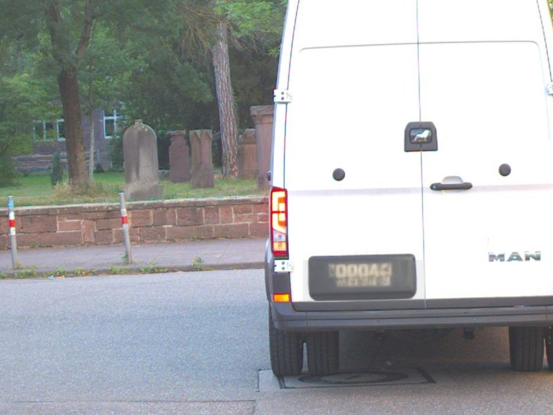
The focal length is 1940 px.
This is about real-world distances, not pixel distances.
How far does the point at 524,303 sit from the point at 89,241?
17.4 metres

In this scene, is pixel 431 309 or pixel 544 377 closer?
pixel 431 309

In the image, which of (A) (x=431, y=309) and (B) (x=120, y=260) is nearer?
(A) (x=431, y=309)

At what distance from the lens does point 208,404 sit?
39.6 feet

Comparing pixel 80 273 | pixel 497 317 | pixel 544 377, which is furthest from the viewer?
pixel 80 273

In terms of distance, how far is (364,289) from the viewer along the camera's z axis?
11759 millimetres

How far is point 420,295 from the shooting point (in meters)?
11.8

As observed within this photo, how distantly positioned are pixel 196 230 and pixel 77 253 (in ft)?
5.96

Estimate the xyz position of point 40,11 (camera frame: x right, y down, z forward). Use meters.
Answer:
(-5.52, -4.56, 45.37)

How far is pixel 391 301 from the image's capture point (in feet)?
38.6

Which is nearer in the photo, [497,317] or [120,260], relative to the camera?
[497,317]

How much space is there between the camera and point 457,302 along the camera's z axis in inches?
462

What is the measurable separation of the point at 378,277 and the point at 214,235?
660 inches

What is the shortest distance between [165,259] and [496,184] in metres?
15.1

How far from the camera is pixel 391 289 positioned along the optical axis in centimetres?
1173

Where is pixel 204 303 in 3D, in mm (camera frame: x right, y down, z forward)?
(-734, 963, 19617)

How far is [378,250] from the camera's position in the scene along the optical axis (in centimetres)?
1177

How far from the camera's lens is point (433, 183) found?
11688 millimetres

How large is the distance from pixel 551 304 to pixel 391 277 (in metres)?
0.97

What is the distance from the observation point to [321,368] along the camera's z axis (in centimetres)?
1320

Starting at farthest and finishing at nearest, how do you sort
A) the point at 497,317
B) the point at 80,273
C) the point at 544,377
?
the point at 80,273 → the point at 544,377 → the point at 497,317

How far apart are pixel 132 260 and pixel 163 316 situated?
8.32m

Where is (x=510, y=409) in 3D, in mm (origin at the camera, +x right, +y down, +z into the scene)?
(1404, 1204, 11649)
